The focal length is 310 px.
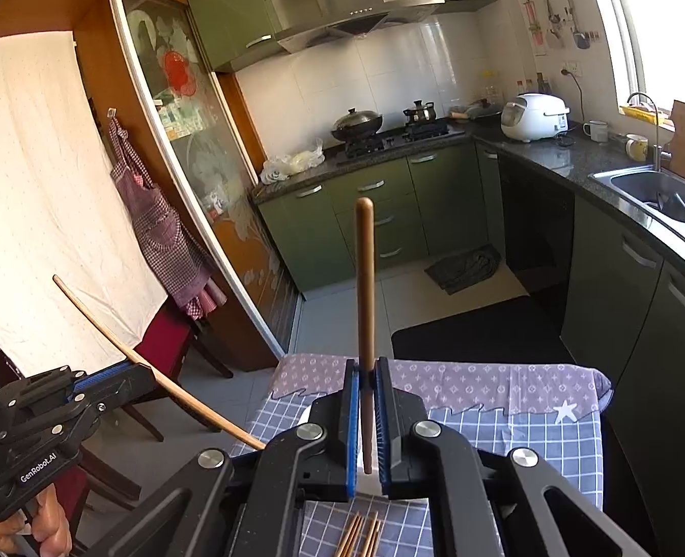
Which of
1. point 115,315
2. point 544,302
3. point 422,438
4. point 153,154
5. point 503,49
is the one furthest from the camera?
point 503,49

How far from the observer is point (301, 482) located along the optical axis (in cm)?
6.4

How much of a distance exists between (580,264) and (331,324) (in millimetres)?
1370

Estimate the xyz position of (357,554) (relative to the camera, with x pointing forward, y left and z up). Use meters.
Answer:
(0.288, -0.012, -0.354)

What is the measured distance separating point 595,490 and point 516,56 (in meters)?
2.059

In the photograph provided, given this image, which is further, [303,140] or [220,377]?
[303,140]

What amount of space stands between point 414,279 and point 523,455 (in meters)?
1.910

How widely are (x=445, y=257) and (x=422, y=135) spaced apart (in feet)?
2.598

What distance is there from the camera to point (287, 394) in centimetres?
57.1

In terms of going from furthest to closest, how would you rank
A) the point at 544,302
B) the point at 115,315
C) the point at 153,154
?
the point at 544,302
the point at 153,154
the point at 115,315

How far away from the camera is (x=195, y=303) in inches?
54.96

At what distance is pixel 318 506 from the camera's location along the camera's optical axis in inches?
14.33

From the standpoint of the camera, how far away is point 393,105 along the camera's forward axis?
1.857 m

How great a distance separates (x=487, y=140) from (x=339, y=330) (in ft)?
4.274

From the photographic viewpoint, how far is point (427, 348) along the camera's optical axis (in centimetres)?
143.5

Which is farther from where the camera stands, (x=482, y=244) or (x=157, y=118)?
(x=482, y=244)

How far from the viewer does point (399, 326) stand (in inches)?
64.62

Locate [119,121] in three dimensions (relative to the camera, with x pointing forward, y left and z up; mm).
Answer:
(952, 951, 671)

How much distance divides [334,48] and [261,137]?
2.609 ft

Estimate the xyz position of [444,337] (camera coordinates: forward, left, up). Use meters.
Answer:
(1.457, -0.494, -0.285)

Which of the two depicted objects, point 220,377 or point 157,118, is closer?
point 157,118

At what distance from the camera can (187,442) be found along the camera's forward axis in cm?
139.2

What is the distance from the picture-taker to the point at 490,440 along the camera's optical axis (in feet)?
1.188
